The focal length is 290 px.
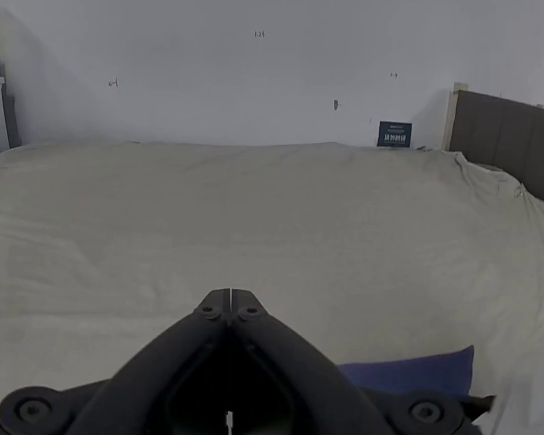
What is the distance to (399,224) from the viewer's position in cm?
61.4

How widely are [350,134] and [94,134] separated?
1.190 m

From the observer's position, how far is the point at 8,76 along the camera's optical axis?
90.9 centimetres

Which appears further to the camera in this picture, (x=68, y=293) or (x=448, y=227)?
(x=448, y=227)

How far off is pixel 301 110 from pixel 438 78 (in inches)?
27.90

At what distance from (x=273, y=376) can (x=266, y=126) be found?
1.190 meters

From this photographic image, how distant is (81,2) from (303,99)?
110.3cm

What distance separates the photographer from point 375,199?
0.718 m

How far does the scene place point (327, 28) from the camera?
1.000 meters

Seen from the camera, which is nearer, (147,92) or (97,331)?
(97,331)

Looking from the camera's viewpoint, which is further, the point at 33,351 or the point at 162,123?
the point at 162,123

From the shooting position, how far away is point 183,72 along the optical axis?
1038mm

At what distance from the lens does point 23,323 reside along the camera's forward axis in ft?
0.918

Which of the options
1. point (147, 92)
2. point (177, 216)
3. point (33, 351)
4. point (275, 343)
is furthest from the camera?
point (147, 92)

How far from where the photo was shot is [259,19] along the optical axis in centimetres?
96.2

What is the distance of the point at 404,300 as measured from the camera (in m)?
0.419

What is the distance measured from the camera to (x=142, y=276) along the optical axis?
41.4 centimetres

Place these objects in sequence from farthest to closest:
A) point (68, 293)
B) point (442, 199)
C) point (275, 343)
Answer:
point (442, 199) > point (68, 293) > point (275, 343)

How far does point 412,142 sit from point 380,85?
330mm

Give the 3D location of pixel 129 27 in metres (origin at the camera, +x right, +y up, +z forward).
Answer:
(-0.585, 0.786, 0.912)

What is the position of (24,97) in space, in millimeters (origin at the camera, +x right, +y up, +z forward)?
(-1238, 560, 981)

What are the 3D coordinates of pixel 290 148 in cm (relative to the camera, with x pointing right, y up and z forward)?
(7.4, 26.7, 110.0)

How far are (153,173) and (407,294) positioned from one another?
0.710m
